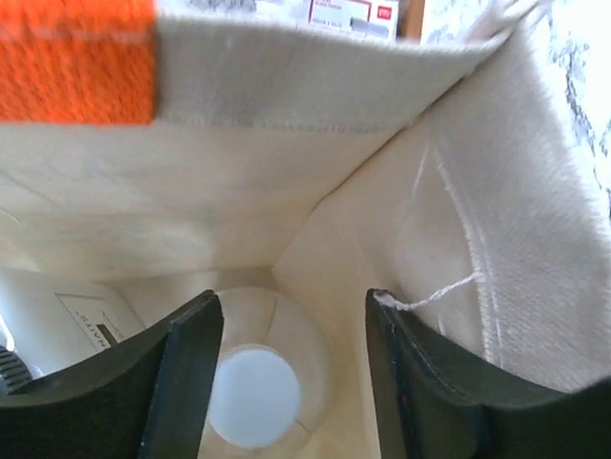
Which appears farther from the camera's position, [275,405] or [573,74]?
[573,74]

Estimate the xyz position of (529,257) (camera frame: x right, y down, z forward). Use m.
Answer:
(0.045, 0.006, 0.092)

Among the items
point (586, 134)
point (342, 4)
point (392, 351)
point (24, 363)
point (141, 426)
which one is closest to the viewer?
point (141, 426)

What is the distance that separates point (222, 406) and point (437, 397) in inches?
3.33

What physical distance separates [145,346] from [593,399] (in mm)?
81

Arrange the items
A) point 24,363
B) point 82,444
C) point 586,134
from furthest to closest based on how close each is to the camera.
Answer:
point 586,134
point 24,363
point 82,444

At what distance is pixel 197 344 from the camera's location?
0.118m

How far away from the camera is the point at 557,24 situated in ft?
1.251

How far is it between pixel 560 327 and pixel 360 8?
1.001 feet

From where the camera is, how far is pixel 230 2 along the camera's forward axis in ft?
1.122

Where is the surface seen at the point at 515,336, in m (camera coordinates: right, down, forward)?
(0.044, 0.022, 0.095)

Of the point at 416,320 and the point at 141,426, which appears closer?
the point at 141,426

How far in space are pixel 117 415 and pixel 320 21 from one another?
0.317m

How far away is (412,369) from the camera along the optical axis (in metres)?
0.085

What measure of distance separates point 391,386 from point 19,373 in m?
0.102

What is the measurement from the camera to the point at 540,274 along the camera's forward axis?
0.295 feet

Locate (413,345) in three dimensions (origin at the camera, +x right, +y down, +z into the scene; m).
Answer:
(0.022, 0.024, 0.094)

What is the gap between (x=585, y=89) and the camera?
1.227ft

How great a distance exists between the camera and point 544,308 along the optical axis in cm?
9.0

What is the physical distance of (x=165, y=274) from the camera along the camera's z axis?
27.8cm

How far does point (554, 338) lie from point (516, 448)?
0.048m

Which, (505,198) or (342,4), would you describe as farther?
(342,4)

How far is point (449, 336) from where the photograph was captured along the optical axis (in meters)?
0.111
